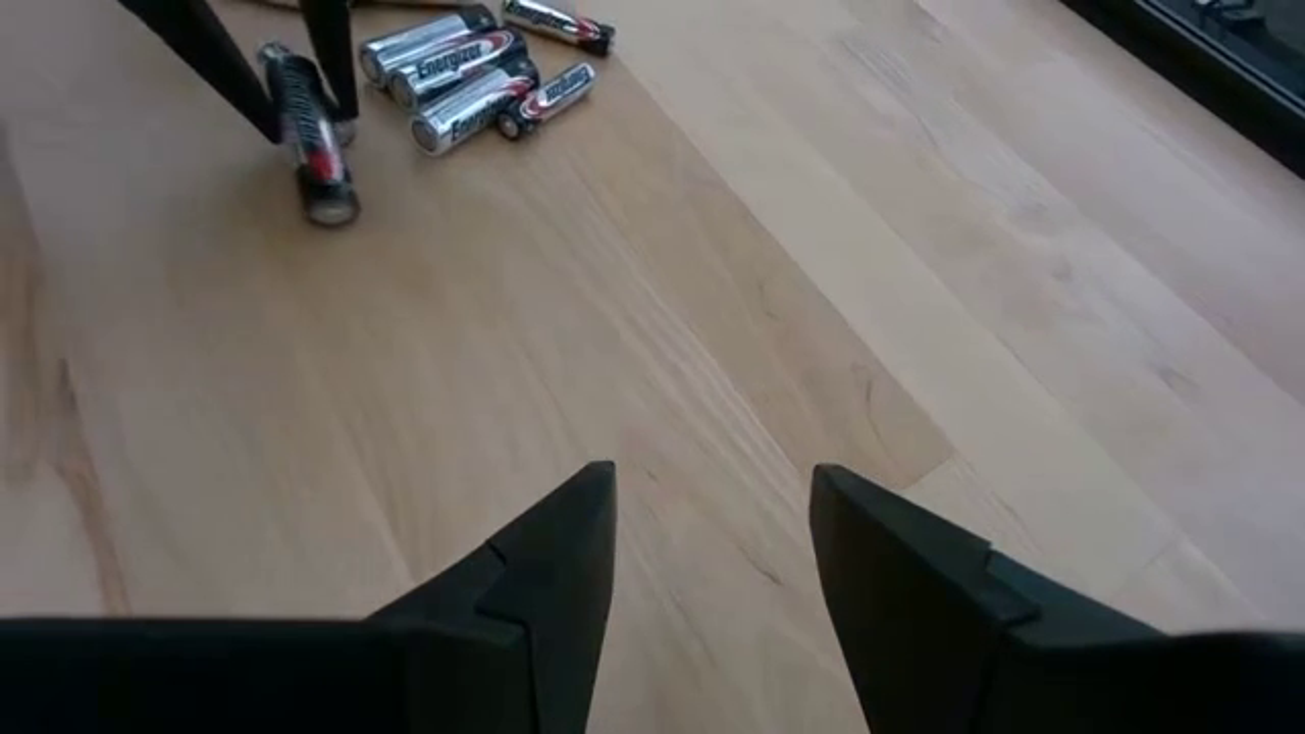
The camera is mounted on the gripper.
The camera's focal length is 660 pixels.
Which is closer to where the photo was taken from, the dark battery at column 292, row 78 or the shiny metallic battery at column 563, row 90?
the dark battery

In the real world, how wide is the dark battery at column 292, row 78?
around 1.4 centimeters

How far does the camera sit from the small battery at column 423, row 80?
around 20.9 centimeters

